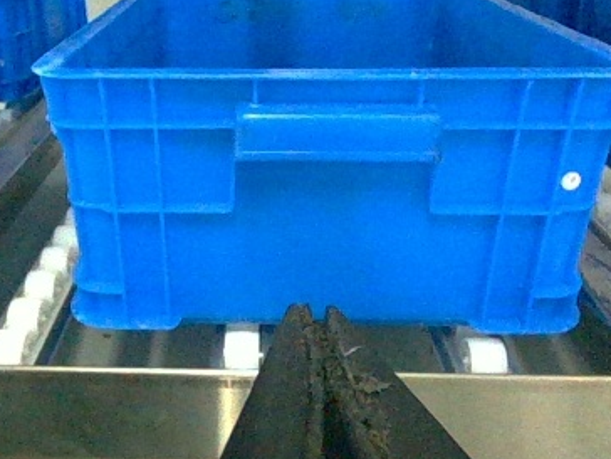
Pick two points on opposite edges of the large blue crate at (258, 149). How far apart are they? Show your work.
Actual size ≈ 28.9 cm
Endpoints: (63, 147), (605, 153)
Apparent size = √((605 - 63)² + (153 - 147)²) = 542 px
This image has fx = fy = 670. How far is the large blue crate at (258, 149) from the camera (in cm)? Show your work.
Distance = focal length × actual size / apparent size = 670 × 28.9 / 542 = 35.7 cm
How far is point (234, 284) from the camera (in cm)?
40.3
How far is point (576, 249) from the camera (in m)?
0.385
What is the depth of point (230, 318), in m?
0.416
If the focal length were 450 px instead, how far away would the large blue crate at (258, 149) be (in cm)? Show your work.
Distance = focal length × actual size / apparent size = 450 × 28.9 / 542 = 24.0 cm
